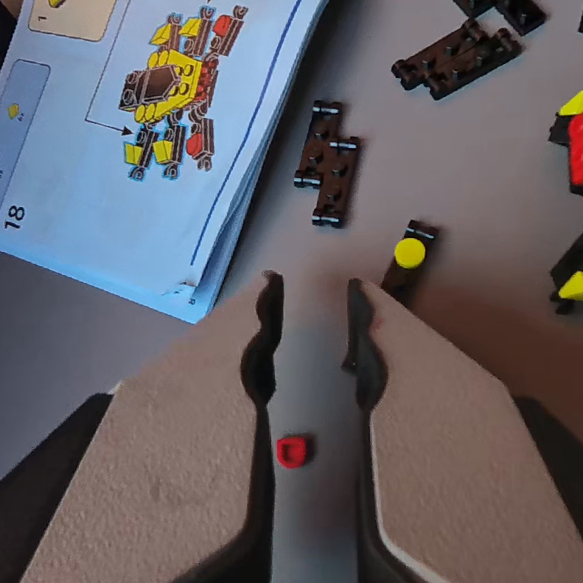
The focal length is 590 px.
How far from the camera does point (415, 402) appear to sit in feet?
0.300

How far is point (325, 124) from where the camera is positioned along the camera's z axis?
181mm

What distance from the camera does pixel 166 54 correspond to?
0.617 ft

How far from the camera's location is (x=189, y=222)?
17.5 cm

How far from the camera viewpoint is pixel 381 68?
189 mm

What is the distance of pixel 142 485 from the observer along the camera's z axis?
0.078 m

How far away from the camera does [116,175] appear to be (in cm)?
18.6
